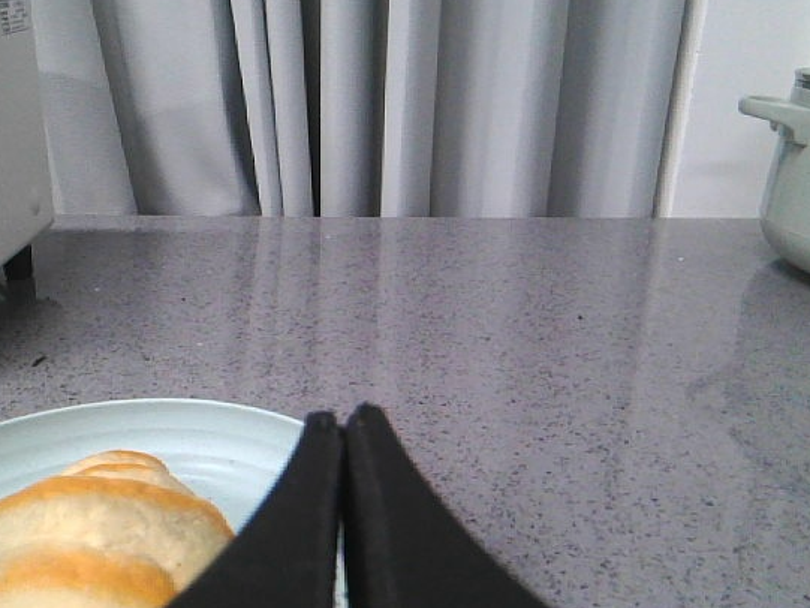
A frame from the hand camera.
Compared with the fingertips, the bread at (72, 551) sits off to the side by 6.9 centimetres to the left.
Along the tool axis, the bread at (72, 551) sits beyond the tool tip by 4.5 centimetres.
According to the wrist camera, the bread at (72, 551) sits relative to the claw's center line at 5.8 centimetres down.
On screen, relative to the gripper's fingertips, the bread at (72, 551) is lower.
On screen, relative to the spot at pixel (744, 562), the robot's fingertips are higher.
